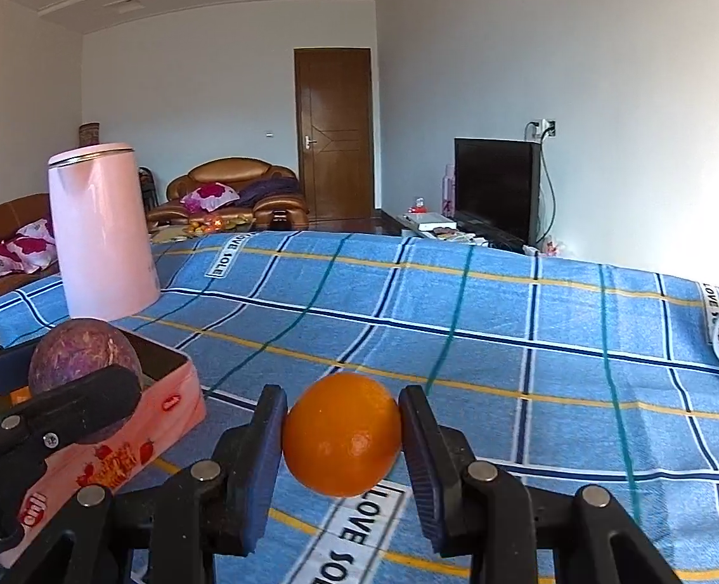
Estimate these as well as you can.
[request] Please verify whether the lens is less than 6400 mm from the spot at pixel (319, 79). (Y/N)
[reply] Y.
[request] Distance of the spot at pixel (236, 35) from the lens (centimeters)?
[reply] Approximately 350.4 cm.
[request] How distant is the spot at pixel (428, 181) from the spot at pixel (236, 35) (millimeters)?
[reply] Approximately 2765 mm.
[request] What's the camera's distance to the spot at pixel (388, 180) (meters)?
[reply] Approximately 4.213 m.
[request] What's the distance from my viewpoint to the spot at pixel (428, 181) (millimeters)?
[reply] Approximately 3064 mm.
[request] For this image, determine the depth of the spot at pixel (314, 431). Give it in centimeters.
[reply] Approximately 10.4 cm.
